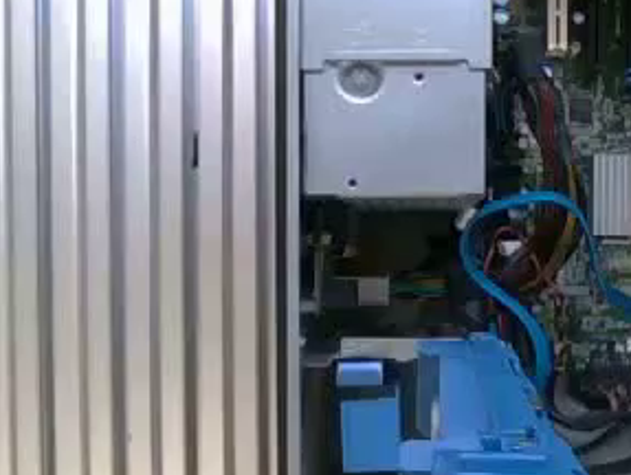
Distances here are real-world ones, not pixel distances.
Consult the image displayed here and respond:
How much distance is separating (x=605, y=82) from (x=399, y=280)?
0.154 m

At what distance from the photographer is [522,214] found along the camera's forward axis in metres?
0.396

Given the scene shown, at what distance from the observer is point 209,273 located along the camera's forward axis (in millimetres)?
469

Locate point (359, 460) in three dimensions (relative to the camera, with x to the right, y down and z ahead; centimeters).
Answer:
(1.6, 7.9, 30.6)

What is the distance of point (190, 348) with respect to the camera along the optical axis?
47.0 centimetres

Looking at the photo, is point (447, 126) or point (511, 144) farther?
point (511, 144)

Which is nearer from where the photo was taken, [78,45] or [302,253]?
[302,253]

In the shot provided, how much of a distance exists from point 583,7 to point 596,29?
1.3cm

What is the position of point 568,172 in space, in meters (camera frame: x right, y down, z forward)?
(0.108, -0.028, 0.364)

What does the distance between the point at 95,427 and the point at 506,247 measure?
238mm

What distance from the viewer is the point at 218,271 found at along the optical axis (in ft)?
1.538

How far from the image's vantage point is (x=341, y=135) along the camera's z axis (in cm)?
30.0

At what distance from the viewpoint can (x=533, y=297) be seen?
0.392 metres

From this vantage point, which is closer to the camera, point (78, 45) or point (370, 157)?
point (370, 157)

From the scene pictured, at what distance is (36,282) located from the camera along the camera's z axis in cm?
47.6

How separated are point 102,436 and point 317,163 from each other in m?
0.243

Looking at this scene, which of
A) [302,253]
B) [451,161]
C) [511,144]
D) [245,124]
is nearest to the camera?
[451,161]

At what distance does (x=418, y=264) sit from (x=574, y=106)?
112 mm

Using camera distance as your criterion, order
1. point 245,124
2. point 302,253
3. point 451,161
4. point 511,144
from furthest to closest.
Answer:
point 245,124
point 511,144
point 302,253
point 451,161

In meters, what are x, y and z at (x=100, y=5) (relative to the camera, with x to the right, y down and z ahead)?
(-0.112, -0.121, 0.478)

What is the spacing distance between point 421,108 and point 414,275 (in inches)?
4.69

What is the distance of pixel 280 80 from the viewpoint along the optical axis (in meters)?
0.304

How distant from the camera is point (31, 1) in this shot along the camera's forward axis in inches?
18.92
